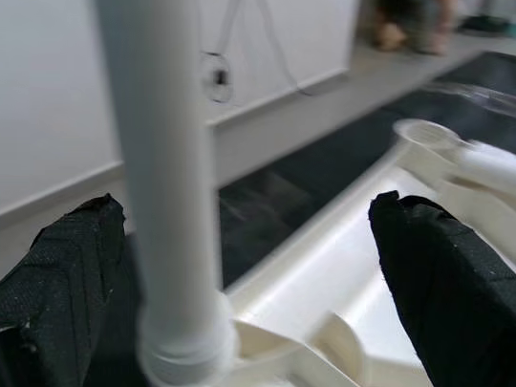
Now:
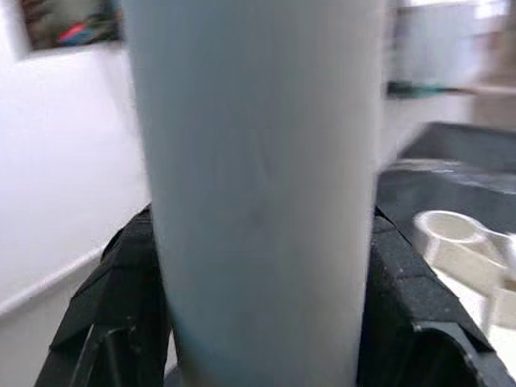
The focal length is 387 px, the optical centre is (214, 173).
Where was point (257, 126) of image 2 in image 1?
out of view
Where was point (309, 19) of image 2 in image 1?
out of view
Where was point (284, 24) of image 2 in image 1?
out of view
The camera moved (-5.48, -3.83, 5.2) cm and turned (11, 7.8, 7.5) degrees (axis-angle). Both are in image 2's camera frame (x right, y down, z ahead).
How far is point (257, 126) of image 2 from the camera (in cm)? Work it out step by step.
Match in image 1: out of view, so can't triangulate
Estimated depth ≈ 5.7 cm
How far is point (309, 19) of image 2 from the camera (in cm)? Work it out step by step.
Match in image 1: out of view, so can't triangulate
Estimated depth ≈ 5.3 cm
